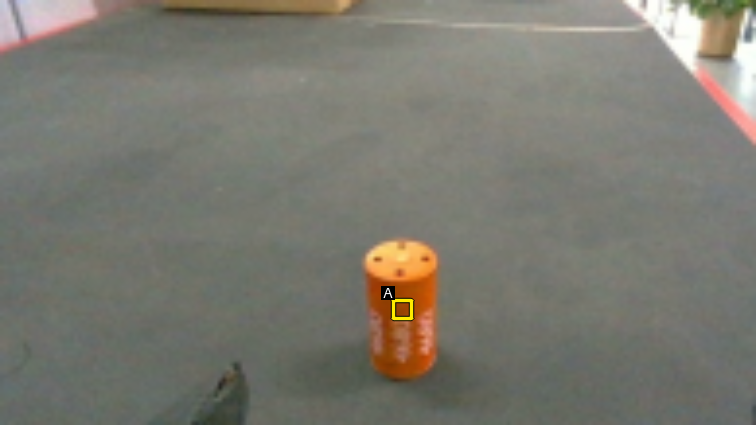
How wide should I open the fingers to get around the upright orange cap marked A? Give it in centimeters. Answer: 4.4 centimeters, roughly.
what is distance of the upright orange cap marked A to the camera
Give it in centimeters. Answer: It's 37.2 centimeters away.
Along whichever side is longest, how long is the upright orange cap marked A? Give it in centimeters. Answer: Looks like 9.1 centimeters.
